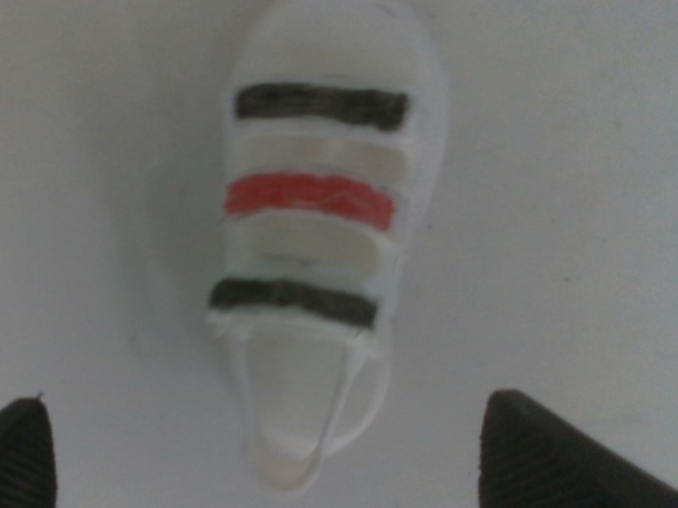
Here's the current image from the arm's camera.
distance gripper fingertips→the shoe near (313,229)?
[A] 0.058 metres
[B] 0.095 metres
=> A
